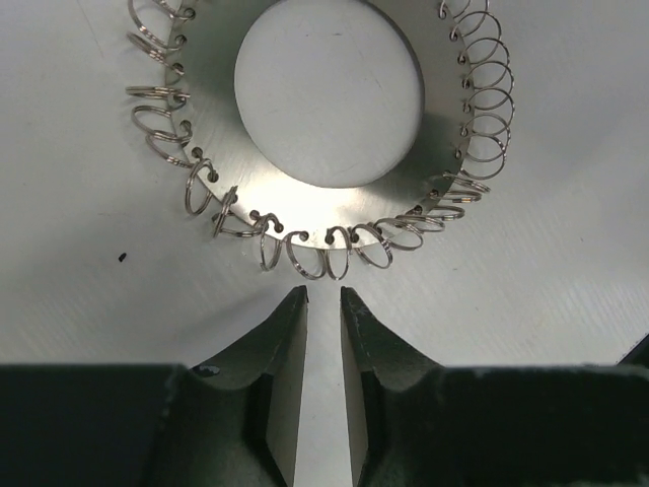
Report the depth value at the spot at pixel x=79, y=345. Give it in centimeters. 15.0 centimeters
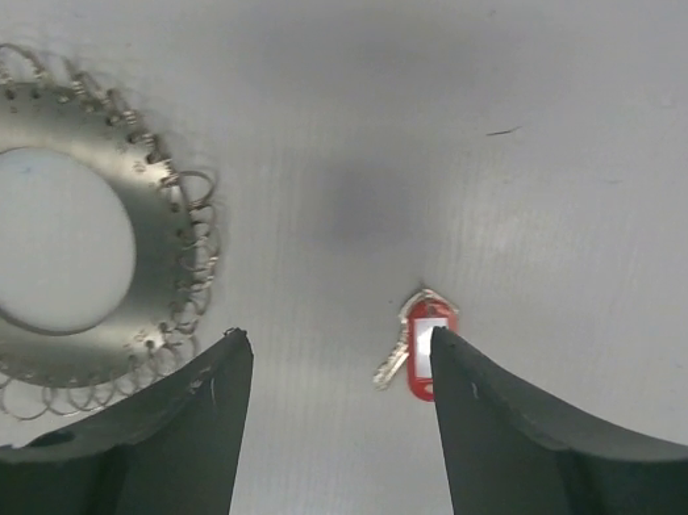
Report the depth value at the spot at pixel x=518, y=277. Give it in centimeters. 22.8 centimeters
